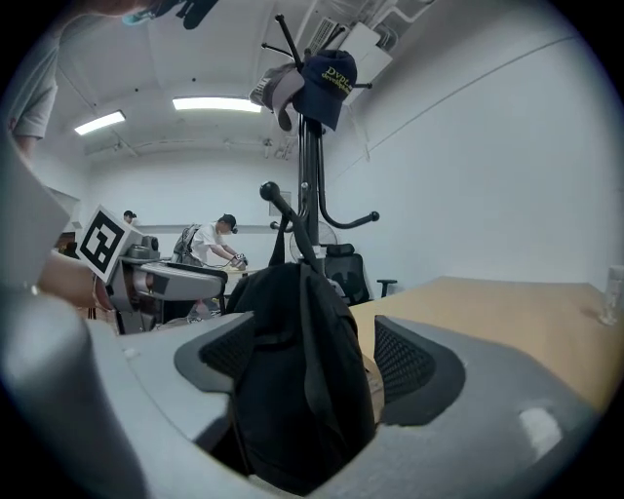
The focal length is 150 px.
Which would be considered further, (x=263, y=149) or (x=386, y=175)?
(x=263, y=149)

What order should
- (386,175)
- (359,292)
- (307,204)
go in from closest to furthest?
1. (307,204)
2. (386,175)
3. (359,292)

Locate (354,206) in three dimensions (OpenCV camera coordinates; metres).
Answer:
(0.532, -0.506, 1.816)

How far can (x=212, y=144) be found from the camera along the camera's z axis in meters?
2.265

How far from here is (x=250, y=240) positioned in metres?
2.742

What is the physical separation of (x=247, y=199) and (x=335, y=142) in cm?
191.6

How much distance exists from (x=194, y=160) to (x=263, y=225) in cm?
203.1

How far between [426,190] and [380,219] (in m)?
0.544

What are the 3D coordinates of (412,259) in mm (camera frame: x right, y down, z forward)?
(842, 120, 1100)

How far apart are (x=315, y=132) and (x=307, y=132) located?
0.056 ft

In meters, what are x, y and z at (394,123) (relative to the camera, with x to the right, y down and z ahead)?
(0.816, -1.226, 1.110)

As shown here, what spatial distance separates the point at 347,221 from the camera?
1.957 m

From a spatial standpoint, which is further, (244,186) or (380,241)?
(244,186)

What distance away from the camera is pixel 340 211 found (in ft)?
6.889

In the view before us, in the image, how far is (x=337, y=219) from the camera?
85.61 inches

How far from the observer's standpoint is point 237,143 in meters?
2.274

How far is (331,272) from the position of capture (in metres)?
1.638

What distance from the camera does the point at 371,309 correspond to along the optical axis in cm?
52.9

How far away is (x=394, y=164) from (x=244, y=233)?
2650 mm

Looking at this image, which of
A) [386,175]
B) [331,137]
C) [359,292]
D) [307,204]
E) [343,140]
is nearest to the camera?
[307,204]

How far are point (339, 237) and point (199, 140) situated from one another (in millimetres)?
3190

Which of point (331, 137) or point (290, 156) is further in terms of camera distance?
point (290, 156)

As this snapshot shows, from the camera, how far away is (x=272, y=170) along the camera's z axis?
2.845m
